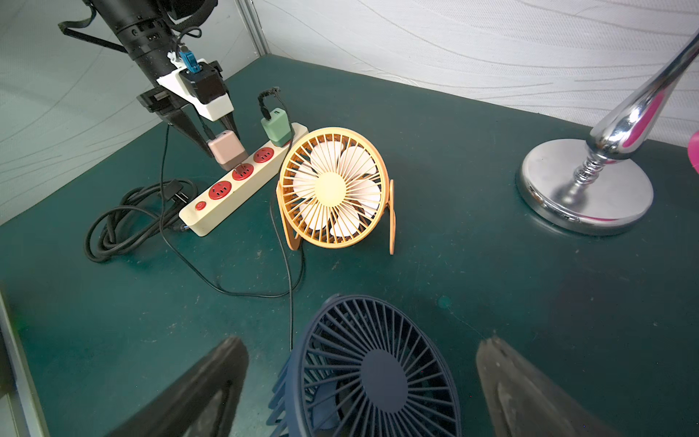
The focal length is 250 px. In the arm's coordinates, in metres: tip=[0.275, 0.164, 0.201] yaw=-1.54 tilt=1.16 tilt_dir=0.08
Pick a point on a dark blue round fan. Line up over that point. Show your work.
Dark blue round fan: at (365, 380)
Going straight down, the gripper lands at: (371, 387)
Gap right in the picture ≈ -0.004 m
Gap up in the picture ≈ 0.003 m
Picture right, in the arm's axes = (cos(yaw), sin(yaw)) = (cos(-1.54), sin(-1.54)) = (0.031, -1.000)
Picture up, in the arm's axes = (-sin(yaw), cos(yaw)) = (1.000, 0.031)
Move = gap right * picture right + gap up * picture up = -0.004 * (0.031, -1.000) + 0.003 * (1.000, 0.031) = (0.003, 0.004) m
Target = tip + move = (0.275, 0.164) + (0.003, 0.004) = (0.278, 0.168) m
Distance to move = sqrt(0.003^2 + 0.004^2) = 0.005 m
Lined up to begin with (within 0.02 m)? 0.005 < 0.02, so yes
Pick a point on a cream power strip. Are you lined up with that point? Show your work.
Cream power strip: at (219, 201)
Going straight down, the gripper lands at: (371, 387)
Gap right in the picture ≈ -0.238 m
Gap up in the picture ≈ 0.240 m
Picture right, in the arm's axes = (cos(yaw), sin(yaw)) = (cos(-1.54), sin(-1.54)) = (0.031, -1.000)
Picture up, in the arm's axes = (-sin(yaw), cos(yaw)) = (1.000, 0.031)
Move = gap right * picture right + gap up * picture up = -0.238 * (0.031, -1.000) + 0.240 * (1.000, 0.031) = (0.233, 0.245) m
Target = tip + move = (0.275, 0.164) + (0.233, 0.245) = (0.508, 0.409) m
Distance to move = sqrt(0.233^2 + 0.245^2) = 0.338 m
Lined up (within 0.02 m)? 0.338 >= 0.02, so no
